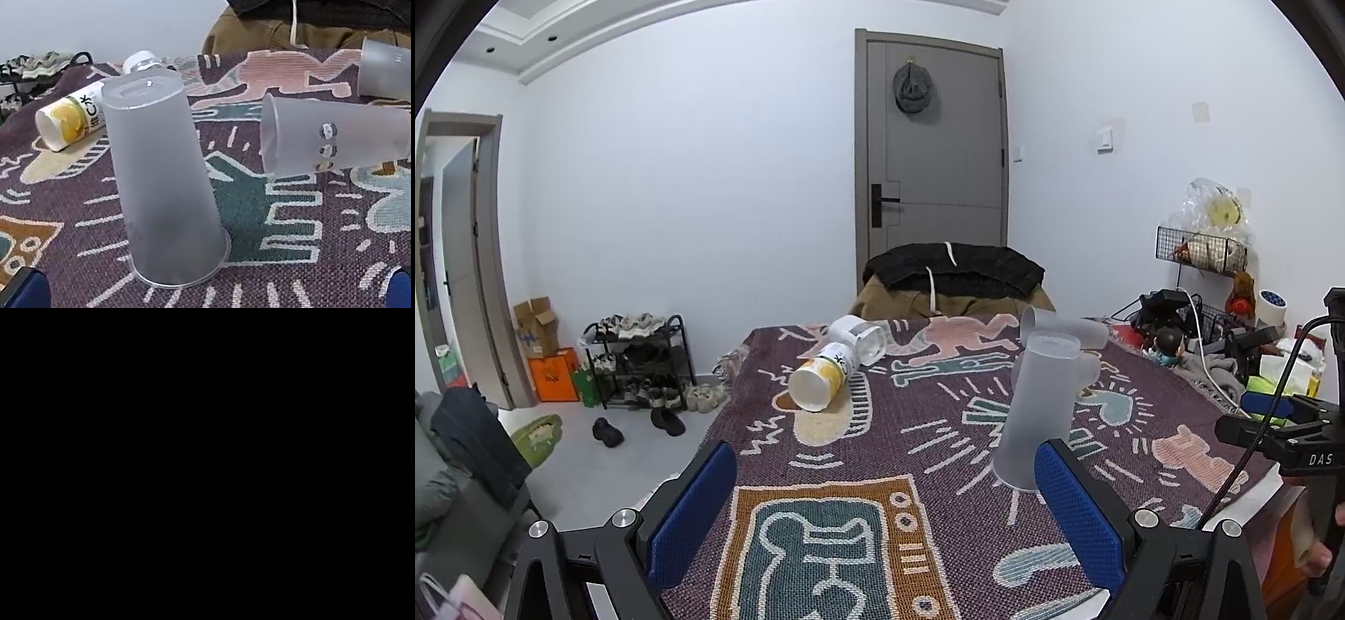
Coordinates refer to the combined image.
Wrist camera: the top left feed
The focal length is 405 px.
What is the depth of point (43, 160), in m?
0.519
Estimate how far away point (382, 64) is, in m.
0.503
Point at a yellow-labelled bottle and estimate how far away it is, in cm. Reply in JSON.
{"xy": [74, 120], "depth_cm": 52.0}
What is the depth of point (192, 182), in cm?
28.2
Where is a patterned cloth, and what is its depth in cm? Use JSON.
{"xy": [342, 294], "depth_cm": 27.1}
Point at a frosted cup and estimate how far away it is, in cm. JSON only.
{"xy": [168, 186], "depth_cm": 27.4}
